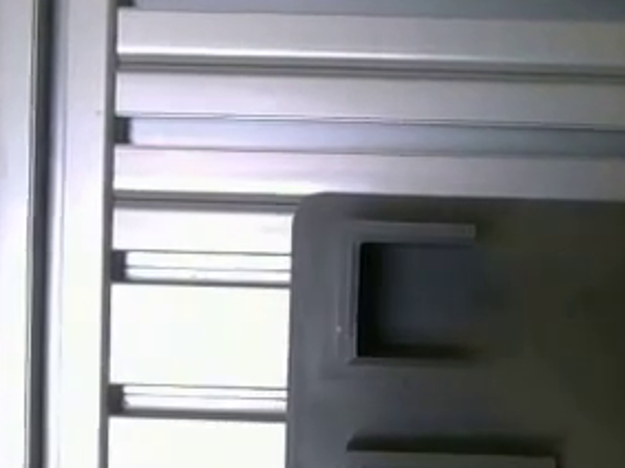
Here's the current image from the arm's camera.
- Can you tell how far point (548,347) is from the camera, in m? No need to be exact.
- 0.25 meters
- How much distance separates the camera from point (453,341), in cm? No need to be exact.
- 25 centimeters
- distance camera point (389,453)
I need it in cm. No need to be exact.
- 24 centimeters
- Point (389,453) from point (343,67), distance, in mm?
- 112 millimeters
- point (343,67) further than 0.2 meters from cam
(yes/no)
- yes
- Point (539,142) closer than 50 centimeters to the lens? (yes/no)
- yes
